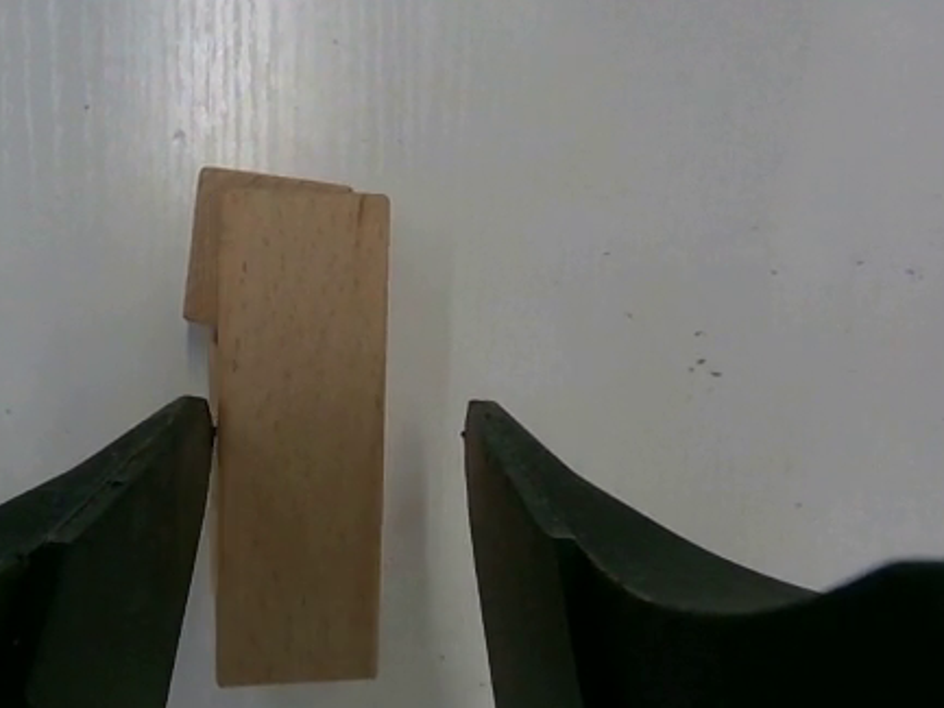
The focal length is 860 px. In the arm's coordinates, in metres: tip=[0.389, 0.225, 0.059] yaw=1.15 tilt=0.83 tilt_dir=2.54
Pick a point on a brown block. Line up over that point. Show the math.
Brown block: at (301, 255)
Spot straight below the gripper: (331, 416)
Error right in the picture ~ -0.005 m
Error up in the picture ~ 0.028 m
Picture right, in the arm's axes = (cos(yaw), sin(yaw)) = (cos(1.15), sin(1.15)) = (0.408, 0.913)
Picture up, in the arm's axes = (-sin(yaw), cos(yaw)) = (-0.913, 0.408)
Move = error right * picture right + error up * picture up = -0.005 * (0.408, 0.913) + 0.028 * (-0.913, 0.408) = (-0.028, 0.007) m
Goal = tip + move = (0.389, 0.225) + (-0.028, 0.007) = (0.361, 0.232) m
Length of the move = sqrt((-0.028)**2 + 0.007**2) = 0.029 m
Lined up before the move (within 0.02 m)? 0.029 >= 0.02, so no
